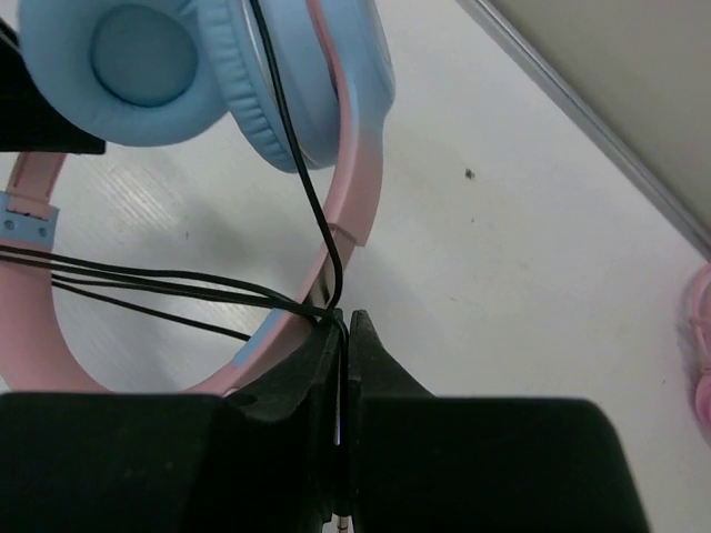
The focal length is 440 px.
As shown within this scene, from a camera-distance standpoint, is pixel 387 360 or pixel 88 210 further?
pixel 88 210

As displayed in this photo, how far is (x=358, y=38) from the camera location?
139 millimetres

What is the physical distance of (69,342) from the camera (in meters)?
0.340

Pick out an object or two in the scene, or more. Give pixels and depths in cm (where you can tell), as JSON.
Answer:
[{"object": "thin black cable", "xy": [291, 133]}, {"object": "ear cups", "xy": [200, 67], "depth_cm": 17.4}, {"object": "headband", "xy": [33, 333], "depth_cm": 19.6}]

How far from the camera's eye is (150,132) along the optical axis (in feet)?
0.599

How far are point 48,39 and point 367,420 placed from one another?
18.2cm

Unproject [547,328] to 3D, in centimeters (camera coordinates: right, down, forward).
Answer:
(17.9, 6.4, 42.7)

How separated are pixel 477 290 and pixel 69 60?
1.163 ft

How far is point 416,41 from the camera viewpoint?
1.527 ft

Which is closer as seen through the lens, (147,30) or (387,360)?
(387,360)

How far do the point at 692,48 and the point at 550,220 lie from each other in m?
0.196

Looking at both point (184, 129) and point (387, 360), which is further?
point (184, 129)

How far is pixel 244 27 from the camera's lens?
13.6 cm

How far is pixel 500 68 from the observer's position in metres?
0.481

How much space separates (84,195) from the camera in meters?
0.364

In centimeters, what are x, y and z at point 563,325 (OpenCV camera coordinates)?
(19.7, 6.2, 43.1)

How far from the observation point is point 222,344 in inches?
14.29

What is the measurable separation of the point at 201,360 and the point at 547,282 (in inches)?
13.11
